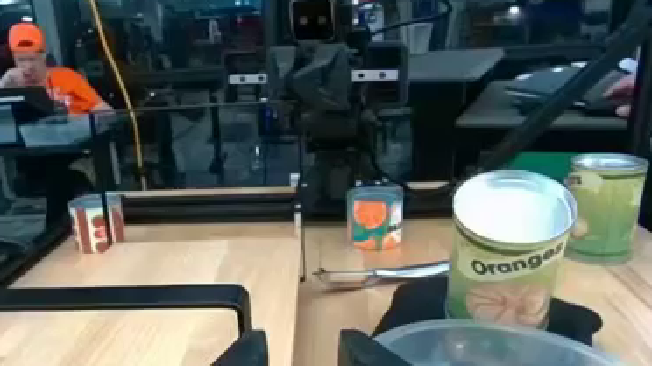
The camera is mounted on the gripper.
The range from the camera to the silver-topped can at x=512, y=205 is 33.7 cm.
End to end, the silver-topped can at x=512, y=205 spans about 9.7 cm.
